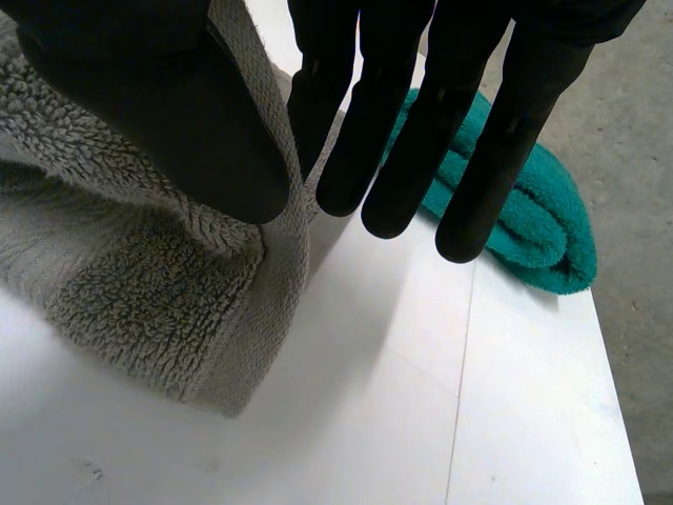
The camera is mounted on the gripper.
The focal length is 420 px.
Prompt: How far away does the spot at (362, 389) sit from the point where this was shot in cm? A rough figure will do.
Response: 18 centimetres.

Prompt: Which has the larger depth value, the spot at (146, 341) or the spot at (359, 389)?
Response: The spot at (359, 389).

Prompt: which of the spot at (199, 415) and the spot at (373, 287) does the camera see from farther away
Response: The spot at (373, 287).

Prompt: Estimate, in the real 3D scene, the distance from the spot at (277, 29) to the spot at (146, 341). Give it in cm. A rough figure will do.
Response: 33 centimetres.

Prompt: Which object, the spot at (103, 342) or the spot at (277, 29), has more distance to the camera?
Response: The spot at (277, 29).

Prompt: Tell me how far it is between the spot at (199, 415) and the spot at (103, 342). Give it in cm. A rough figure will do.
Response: 4 centimetres.

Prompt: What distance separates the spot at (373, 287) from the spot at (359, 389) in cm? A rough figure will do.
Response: 6 centimetres.

